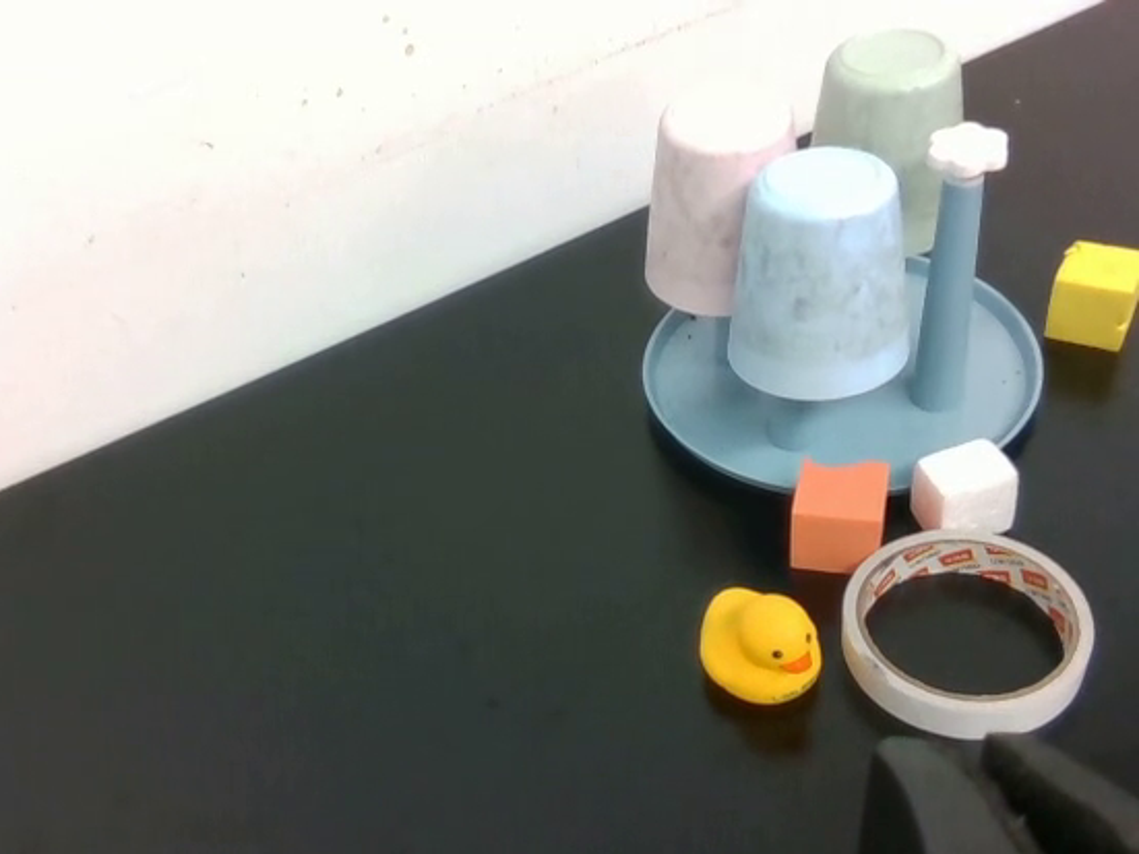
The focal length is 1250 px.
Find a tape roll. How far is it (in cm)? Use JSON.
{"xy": [953, 714], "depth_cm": 47.9}
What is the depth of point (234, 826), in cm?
49.0
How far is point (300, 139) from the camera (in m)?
0.627
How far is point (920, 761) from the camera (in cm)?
10.6
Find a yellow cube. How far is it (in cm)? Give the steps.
Position in the image: (1094, 290)
Edges: (1086, 344), (1104, 244)
Size in pixels = √((1104 - 1086)² + (344 - 244)²) = 102 px
Physical size ≈ 5.1 cm
Depth = focal length · physical size / size in pixels = 1250 · 5.1 / 102 = 62.5 cm
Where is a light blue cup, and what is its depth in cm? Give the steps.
Position in the image: (819, 325)
Edges: (818, 149), (818, 400)
Size in pixels = 400 - 149 = 251 px
Physical size ≈ 10.3 cm
Depth = focal length · physical size / size in pixels = 1250 · 10.3 / 251 = 51.3 cm
